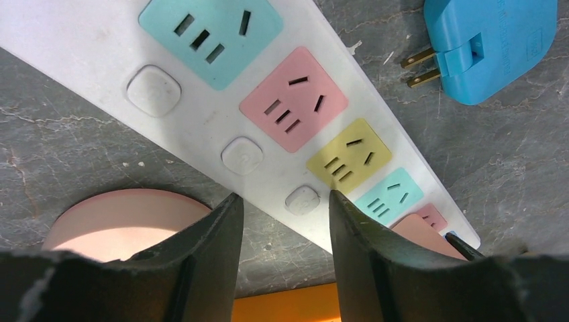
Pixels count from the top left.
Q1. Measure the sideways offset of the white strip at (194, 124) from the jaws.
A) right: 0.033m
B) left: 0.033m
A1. B

